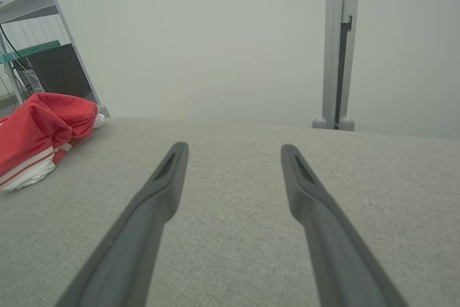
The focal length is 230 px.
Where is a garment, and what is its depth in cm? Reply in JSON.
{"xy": [23, 142], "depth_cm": 33.1}
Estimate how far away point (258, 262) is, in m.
0.193
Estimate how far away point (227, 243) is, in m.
0.212
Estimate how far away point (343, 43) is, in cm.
55.4
